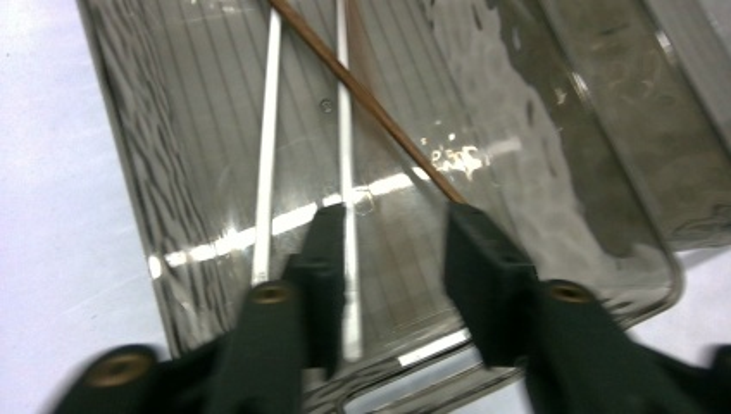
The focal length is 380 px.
Q1. What is the distance between the camera and the brown chopstick at [371, 104]? No need to be exact.
A1. Roughly 19 cm.

Q2. how far apart the brown chopstick at [371, 104] and the surface at [573, 294]
No need to be exact.
A2. Roughly 15 cm.

Q3. Check: the surface at [171, 123] nearer than 40 cm to camera? Yes or no?
A3. Yes.

Q4. Judging from the image, how far is the surface at [69, 347] from the surface at [687, 135]? No need to be exact.
A4. Roughly 27 cm.

Q5. Estimate depth: the surface at [687, 135]. No need to be exact.
A5. Roughly 14 cm.

